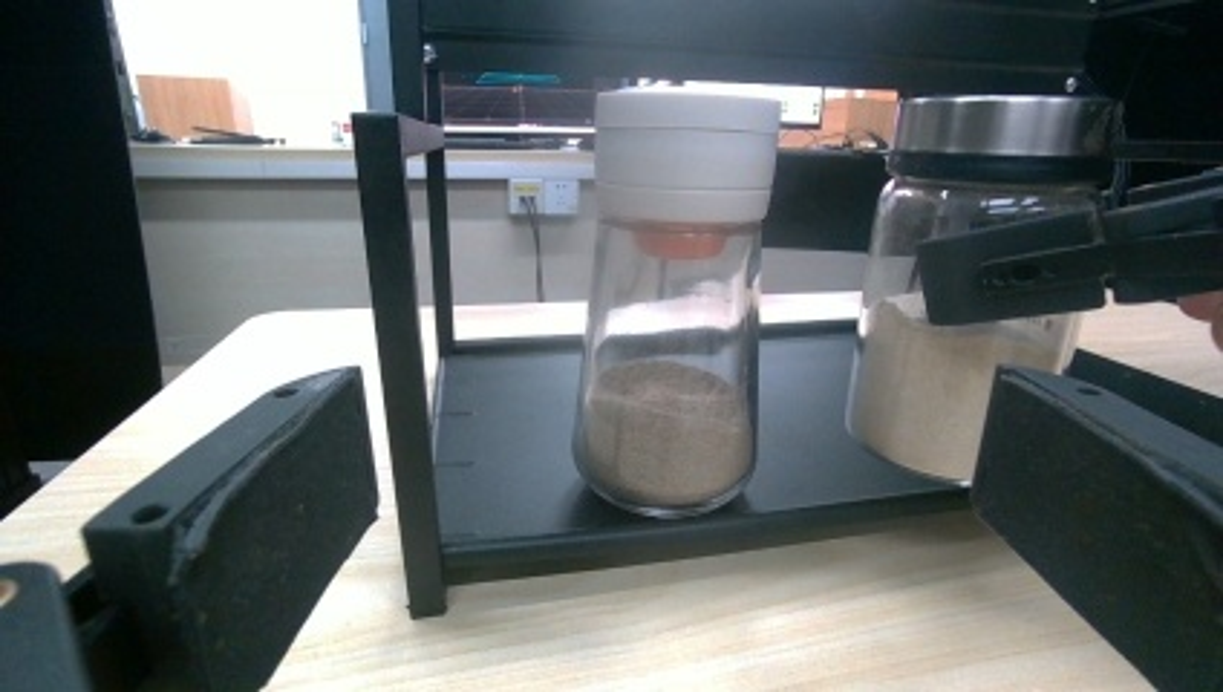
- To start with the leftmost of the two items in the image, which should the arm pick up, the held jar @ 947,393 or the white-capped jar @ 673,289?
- The white-capped jar
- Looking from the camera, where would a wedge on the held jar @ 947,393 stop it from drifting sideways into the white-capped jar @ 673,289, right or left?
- Left
